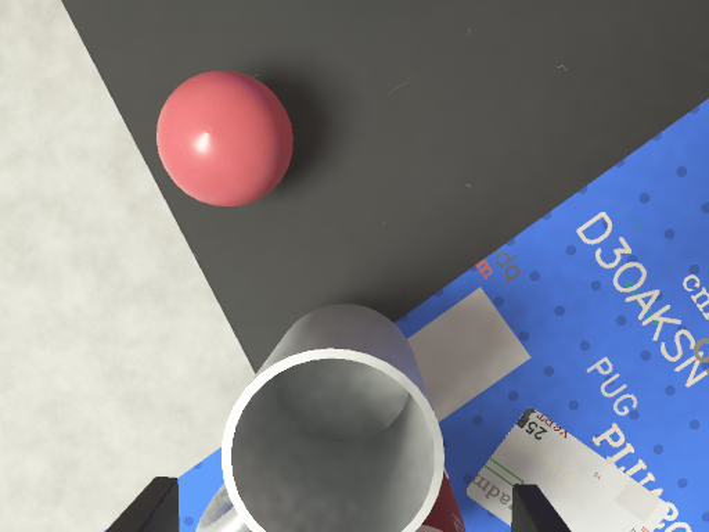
In this image, the depth of the card @ (564, 480) is roughly 292 millimeters.
Between the mug @ (331, 434) and the ball @ (225, 139), the one that comes first in depth is the ball.
Pixel (568, 365) has a depth from the camera of 289 millimeters.
The camera sees pixel (650, 446) at a depth of 291 millimeters.
When pixel (90, 435) and pixel (393, 281) are compared by camera distance, the farther is pixel (90, 435).
The real-world distance between pixel (587, 492) and pixel (90, 435) is approximately 882 millimeters.
The distance from the camera to pixel (578, 169) is 282 millimeters.
